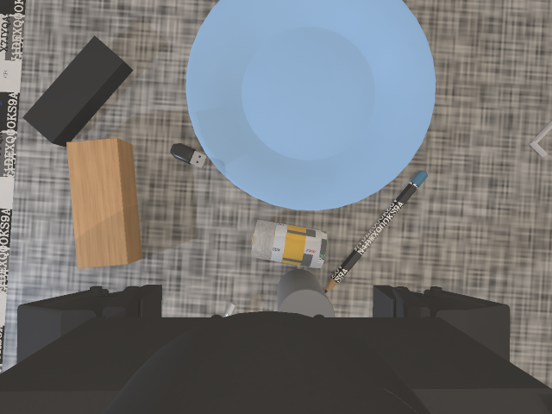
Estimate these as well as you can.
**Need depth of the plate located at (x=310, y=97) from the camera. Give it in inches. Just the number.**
11.3

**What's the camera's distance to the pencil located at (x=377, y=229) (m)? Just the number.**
0.282

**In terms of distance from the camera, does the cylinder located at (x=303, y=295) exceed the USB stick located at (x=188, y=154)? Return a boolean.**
False

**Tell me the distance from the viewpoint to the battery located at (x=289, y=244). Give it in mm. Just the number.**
257

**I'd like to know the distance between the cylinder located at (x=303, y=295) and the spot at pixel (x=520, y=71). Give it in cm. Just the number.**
28.9

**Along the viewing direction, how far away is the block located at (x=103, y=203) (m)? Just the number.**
0.261

